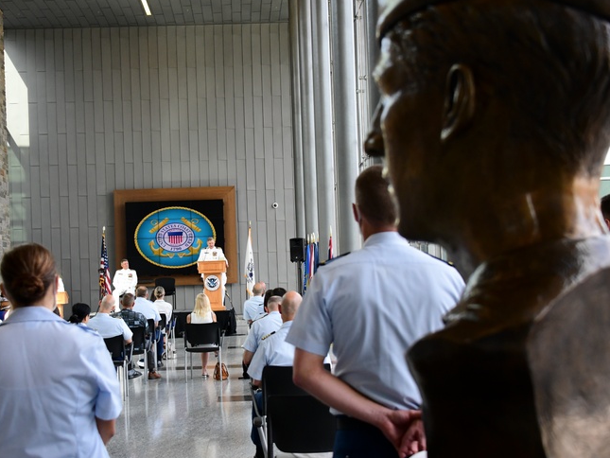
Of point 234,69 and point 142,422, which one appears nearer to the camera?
point 142,422

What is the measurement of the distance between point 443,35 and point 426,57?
0.12 ft

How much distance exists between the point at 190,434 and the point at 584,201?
21.1ft

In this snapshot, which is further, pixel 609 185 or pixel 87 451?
pixel 609 185

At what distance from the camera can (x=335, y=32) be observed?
40.9ft

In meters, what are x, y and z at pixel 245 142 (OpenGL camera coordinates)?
(-1.64, 2.37, -23.13)

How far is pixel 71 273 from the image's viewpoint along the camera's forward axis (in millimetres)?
22414

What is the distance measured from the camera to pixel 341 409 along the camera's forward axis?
2103 millimetres

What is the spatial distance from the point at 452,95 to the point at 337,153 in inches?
452

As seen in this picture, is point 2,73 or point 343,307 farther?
point 2,73

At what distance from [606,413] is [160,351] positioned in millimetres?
12453

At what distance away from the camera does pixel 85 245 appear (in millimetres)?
22572

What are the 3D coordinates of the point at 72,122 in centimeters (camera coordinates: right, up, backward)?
(-634, 290, -2281)

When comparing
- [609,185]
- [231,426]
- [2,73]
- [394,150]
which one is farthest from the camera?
[2,73]

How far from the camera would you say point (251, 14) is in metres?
22.9

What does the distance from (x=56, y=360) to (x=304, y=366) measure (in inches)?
31.6

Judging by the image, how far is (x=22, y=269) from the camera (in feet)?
8.22

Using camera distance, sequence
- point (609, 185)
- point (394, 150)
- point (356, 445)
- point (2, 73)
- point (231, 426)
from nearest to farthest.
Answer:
point (394, 150)
point (356, 445)
point (609, 185)
point (231, 426)
point (2, 73)

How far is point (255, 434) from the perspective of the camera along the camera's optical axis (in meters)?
5.86

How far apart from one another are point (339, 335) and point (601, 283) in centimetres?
130

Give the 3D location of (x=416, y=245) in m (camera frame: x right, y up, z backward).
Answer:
(1.23, -0.18, -9.42)

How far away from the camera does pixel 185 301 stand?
22.4m

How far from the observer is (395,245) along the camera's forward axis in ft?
7.32
